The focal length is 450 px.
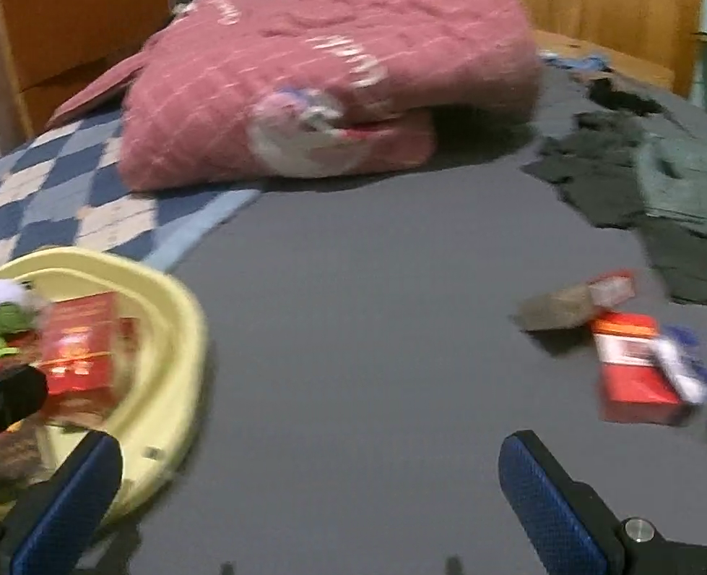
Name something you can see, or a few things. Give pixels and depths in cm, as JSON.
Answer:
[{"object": "red box", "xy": [84, 345], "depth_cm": 24.2}, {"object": "brown packet", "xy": [567, 301], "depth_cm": 27.6}, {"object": "yellow tray", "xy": [178, 367], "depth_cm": 25.3}, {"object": "pink quilt", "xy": [328, 70], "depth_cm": 40.7}, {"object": "red pack", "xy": [632, 374], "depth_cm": 24.9}]

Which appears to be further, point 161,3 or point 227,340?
point 161,3

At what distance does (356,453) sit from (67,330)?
203 millimetres

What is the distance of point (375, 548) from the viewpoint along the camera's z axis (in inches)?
7.72

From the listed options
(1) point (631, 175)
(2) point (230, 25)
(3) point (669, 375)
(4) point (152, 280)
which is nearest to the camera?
(3) point (669, 375)

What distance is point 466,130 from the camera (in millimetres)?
634

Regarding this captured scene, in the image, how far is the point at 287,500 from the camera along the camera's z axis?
0.218 metres

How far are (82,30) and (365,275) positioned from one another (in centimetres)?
151.8

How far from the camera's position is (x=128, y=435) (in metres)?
0.214

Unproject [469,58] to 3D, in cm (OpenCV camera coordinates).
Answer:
(13.4, -25.4, 44.1)

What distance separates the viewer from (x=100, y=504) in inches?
3.36

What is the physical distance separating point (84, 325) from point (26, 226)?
31.3 cm

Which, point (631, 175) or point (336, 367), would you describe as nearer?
point (336, 367)

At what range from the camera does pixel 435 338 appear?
31.1 cm

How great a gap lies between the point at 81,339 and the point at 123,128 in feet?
1.028

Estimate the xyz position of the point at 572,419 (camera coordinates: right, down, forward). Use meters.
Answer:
(0.141, 0.081, 0.251)

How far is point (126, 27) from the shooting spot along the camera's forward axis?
1.306 m

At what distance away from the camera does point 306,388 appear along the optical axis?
278mm
